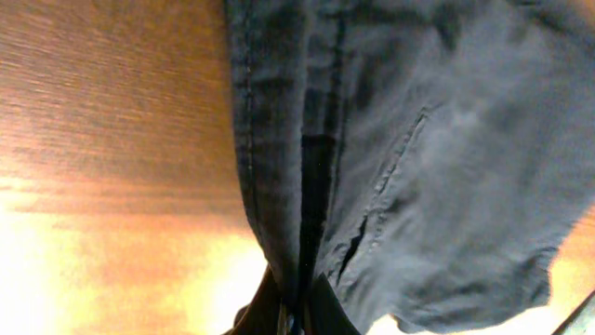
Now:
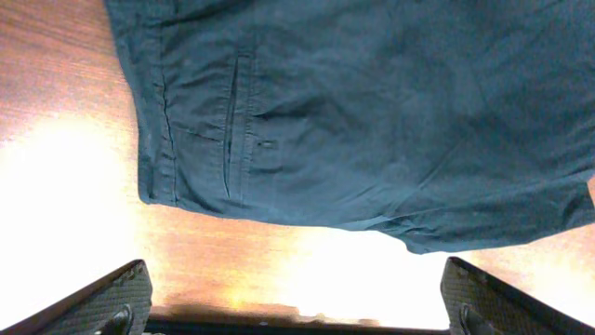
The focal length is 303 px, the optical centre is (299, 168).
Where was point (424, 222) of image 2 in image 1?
[423, 315]
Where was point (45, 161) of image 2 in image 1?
out of view
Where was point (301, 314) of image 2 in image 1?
out of view
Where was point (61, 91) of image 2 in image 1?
out of view
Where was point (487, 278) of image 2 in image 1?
on the gripper
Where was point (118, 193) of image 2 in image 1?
out of view
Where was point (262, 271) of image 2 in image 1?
out of view
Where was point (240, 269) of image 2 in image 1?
out of view
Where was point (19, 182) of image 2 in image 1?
out of view
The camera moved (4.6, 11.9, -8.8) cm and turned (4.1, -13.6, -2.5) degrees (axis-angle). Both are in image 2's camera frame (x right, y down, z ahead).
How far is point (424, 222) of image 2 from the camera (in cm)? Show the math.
In image 1: (423, 315)
Lens distortion: small
Without the rotation = (423, 315) rotated by (-4.1, 13.6, 2.5) degrees = (517, 375)
Disparity in y = 375 - 222 = 153 px
Pixels from centre = 375 - 168 = 207 px
Depth = (focal length · move down - pixels from centre · move ahead) / disparity = (303 · 11.9 - 207 · (-8.8)) / 153 = (3605.7 - (-1821.6)) / 153 = 5427.3 / 153 = 35.5 cm
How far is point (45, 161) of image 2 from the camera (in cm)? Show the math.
In image 1: out of view, so can't triangulate
Depth ≈ 29.1 cm
